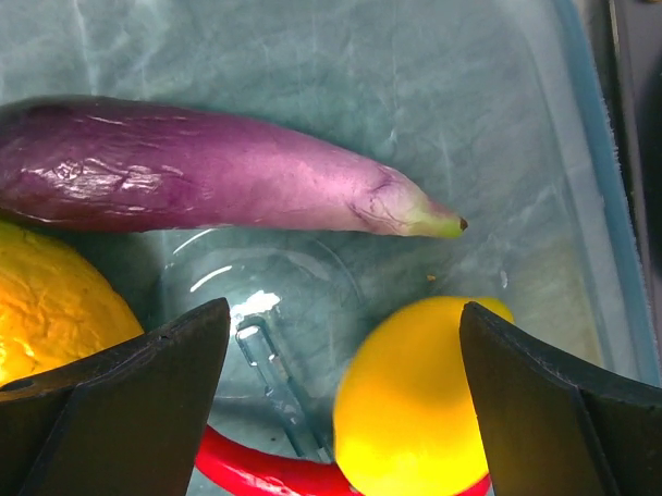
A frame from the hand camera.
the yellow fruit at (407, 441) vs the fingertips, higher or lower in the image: lower
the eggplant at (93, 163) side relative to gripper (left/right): left
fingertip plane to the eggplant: 2.2 centimeters
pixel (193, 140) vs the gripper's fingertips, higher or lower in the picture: higher
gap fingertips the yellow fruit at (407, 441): 5.1 centimeters
